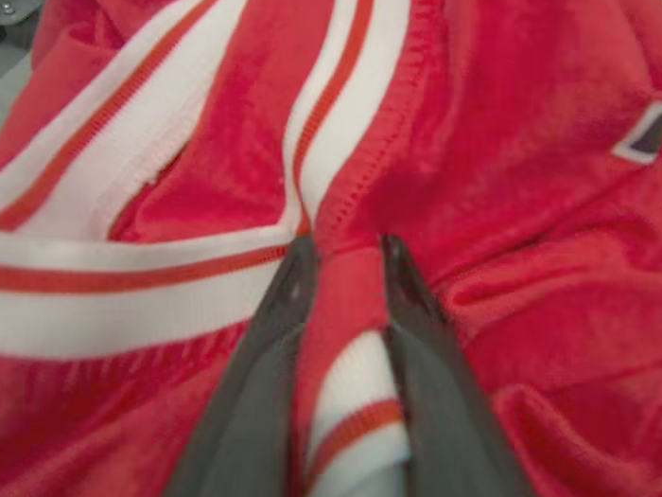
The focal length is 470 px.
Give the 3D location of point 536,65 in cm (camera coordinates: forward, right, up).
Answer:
(9.7, 4.4, 4.0)

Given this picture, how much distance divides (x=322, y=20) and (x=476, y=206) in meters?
0.058

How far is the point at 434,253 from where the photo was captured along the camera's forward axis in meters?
0.108

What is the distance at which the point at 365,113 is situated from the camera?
0.344 feet

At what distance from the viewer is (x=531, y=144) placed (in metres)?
0.100

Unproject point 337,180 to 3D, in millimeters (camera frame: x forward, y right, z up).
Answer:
(105, 1, 16)

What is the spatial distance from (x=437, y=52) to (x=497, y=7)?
15 mm

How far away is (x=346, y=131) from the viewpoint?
105 mm

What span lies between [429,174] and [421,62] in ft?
0.084

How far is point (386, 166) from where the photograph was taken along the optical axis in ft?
0.337

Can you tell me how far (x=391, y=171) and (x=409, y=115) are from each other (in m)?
0.013

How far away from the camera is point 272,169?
0.113 metres

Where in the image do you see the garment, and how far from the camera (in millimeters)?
(532, 183), 104 millimeters

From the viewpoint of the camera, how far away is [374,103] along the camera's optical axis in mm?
104

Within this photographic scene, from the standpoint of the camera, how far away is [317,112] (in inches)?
4.21
